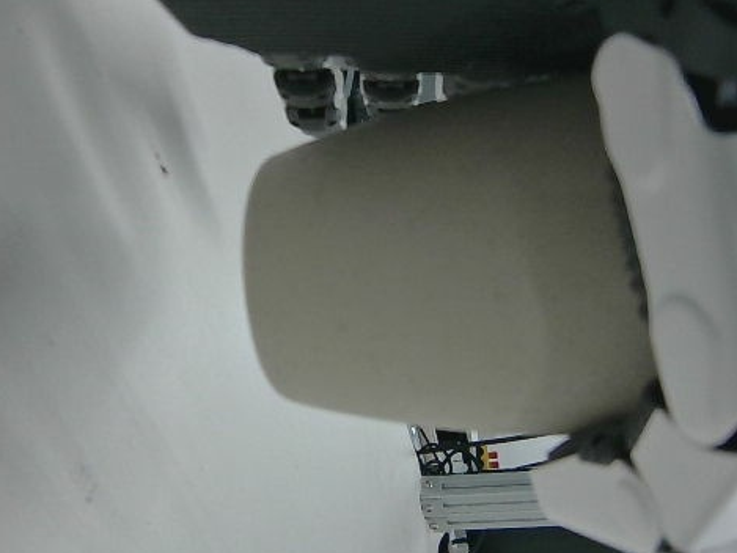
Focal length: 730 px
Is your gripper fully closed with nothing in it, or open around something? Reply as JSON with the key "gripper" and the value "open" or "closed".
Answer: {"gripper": "open"}
Find the depth of the surface at <706, 277>. Give it in centimeters. Format: JSON
Answer: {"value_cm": 7.4}
between the cup at <434, 263> and the surface at <113, 434> which is further from camera
Format: JSON
Answer: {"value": "surface at <113, 434>"}
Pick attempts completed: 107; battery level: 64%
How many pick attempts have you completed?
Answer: 107 pick attempts
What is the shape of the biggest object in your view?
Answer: a tapered cylinder
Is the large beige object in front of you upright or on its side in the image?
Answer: on its side in the image
Give the 3D distance separating the surface at <113, 434> and the surface at <706, 277>. Give it in centimeters. Format: JSON
Answer: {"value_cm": 19.0}
How far apart, point to point, are the surface at <66, 379> and the cup at <434, 263>? Give it in centimeters. Format: JSON
Answer: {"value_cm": 13.3}
